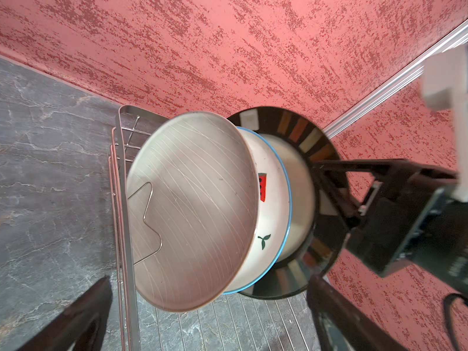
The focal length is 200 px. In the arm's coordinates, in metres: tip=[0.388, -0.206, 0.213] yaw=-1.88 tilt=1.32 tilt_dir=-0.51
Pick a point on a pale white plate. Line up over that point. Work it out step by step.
Pale white plate: pixel (275, 208)
Where the gripper would land: (128, 324)
Offset right in the image ≈ 0.123 m
Offset up in the image ≈ 0.111 m
Image right, in the arm's axes = (cos(yaw), sin(yaw)) = (cos(-1.88), sin(-1.88)) = (-0.304, -0.953)
Image up, in the arm's axes = (-sin(yaw), cos(yaw)) = (0.953, -0.304)
Move = offset right · image right + offset up · image up = 0.123 · (-0.304, -0.953) + 0.111 · (0.953, -0.304) = (0.068, -0.151) m
Target = tip + move = (0.388, -0.206) + (0.068, -0.151) = (0.456, -0.357) m
Length of the move = √(0.068² + (-0.151)²) = 0.166 m
Lined up before the move (within 0.02 m)? 0.166 ≥ 0.02, so no
